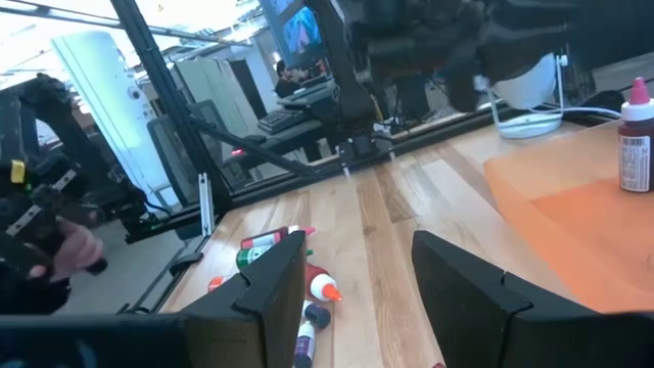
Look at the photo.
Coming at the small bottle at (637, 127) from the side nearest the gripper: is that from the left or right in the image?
Left.
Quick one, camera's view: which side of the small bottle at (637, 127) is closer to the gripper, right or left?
Left.
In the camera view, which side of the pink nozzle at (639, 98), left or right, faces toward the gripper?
Left.
